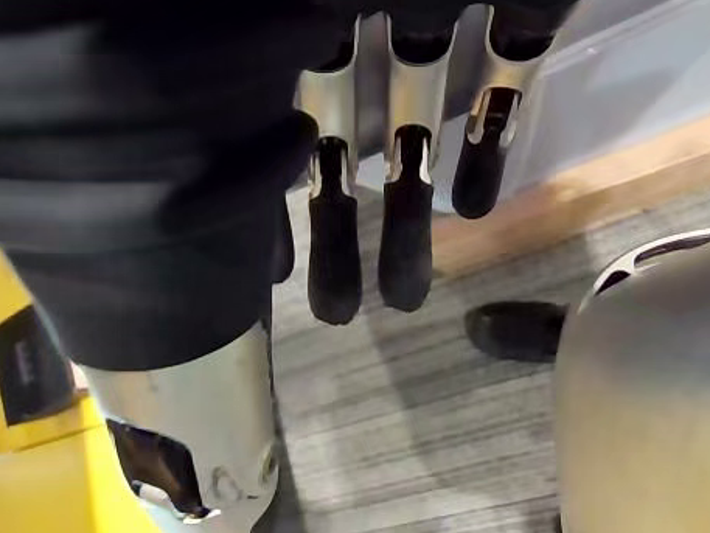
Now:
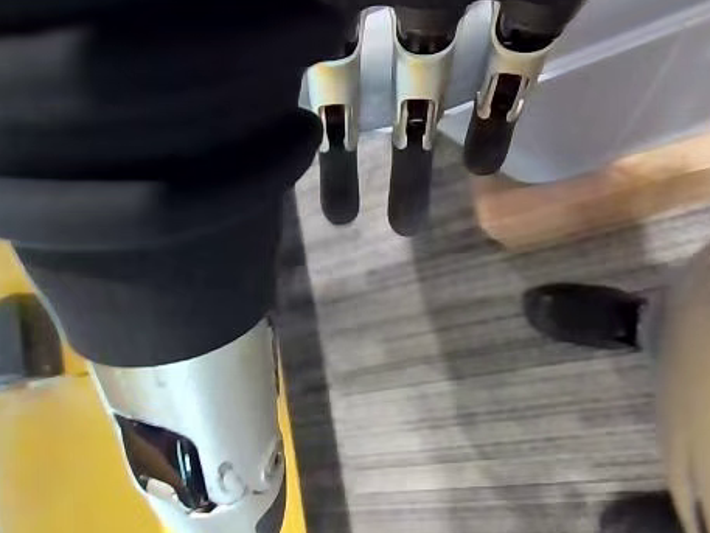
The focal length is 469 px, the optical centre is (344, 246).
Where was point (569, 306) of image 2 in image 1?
[507, 325]
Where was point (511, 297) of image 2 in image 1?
[454, 320]
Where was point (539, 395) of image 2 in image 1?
[489, 415]
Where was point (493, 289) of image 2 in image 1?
[436, 314]
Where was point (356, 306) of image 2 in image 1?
[304, 344]
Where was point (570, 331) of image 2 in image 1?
[511, 349]
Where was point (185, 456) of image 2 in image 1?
on the gripper
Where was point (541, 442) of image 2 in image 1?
[496, 462]
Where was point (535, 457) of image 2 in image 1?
[492, 479]
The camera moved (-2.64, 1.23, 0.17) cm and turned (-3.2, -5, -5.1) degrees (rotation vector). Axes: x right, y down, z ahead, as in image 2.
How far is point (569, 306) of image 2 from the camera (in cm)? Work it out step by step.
In image 1: (507, 325)
Lens distortion: small
Without the rotation = (507, 325) rotated by (3.2, 5, 5.1) degrees = (546, 317)
Disparity in x = 546 − 569 = -23 px
Pixels from centre = 546 − 344 = 202 px
Depth = (focal length × move right − pixels from centre × move ahead) / disparity = (469 × (-2.64) − 202 × 0.17) / (-23) = (-1238.16 − 34.34) / (-23) = -1272.5 / (-23) = 55.3 cm
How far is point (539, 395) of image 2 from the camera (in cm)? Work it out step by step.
In image 1: (489, 415)
Lens distortion: small
Without the rotation = (489, 415) rotated by (3.2, 5, 5.1) degrees = (517, 405)
Disparity in x = 517 − 539 = -22 px
Pixels from centre = 517 − 344 = 173 px
Depth = (focal length × move right − pixels from centre × move ahead) / disparity = (469 × (-2.64) − 173 × 0.17) / (-22) = (-1238.16 − 29.41) / (-22) = -1267.57 / (-22) = 57.6 cm
